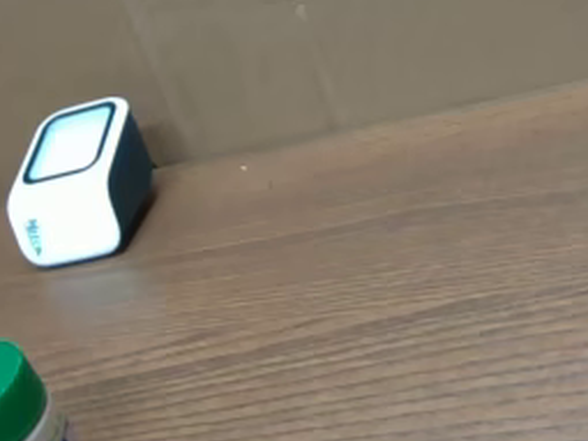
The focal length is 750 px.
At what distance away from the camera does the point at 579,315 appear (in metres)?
0.366

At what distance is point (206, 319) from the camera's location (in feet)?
1.537

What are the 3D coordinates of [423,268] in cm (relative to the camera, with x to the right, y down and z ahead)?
(7.6, 2.8, 43.9)

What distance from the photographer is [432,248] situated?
45.5cm

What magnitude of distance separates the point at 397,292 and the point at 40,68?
439mm

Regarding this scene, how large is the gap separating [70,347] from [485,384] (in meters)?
0.274

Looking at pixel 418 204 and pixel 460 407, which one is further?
pixel 418 204

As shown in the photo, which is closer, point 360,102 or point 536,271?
point 536,271

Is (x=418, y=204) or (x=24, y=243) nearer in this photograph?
(x=418, y=204)

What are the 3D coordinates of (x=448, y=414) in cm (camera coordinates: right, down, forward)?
(7.0, 8.6, 34.2)

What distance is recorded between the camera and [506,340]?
0.367 m

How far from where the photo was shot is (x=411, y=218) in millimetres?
491

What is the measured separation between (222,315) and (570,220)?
21.5cm

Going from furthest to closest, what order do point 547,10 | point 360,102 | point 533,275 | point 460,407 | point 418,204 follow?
point 360,102 → point 547,10 → point 418,204 → point 533,275 → point 460,407

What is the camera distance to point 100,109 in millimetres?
627

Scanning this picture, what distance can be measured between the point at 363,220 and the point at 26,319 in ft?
0.823

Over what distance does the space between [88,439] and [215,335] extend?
0.090m

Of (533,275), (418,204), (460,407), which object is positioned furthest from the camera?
(418,204)

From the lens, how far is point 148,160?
65.8 centimetres

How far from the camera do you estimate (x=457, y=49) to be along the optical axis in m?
0.592

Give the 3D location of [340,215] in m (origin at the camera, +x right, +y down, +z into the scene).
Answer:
(0.033, -0.004, 0.524)

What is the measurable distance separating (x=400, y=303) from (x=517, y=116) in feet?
0.726

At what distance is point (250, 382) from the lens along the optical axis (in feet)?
1.332
